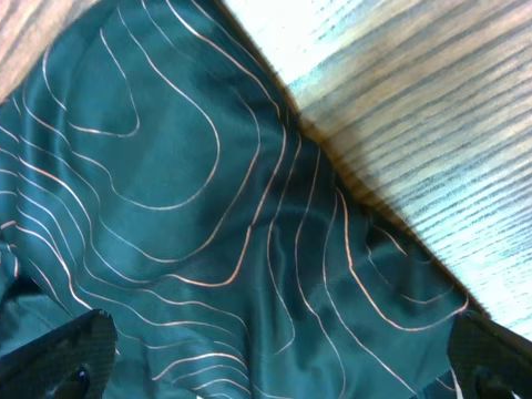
Would the patterned fabric located at <160, 203> remain out ahead of the end effector after it moves 10 cm forward?

No

how much do we shift the wrist sideways to center the fingers on the patterned fabric located at <160, 203>

5.5 cm to the left

Homework: in the wrist camera image, how far above or below the gripper axis is the patterned fabric located at <160, 203>?

0.2 cm up

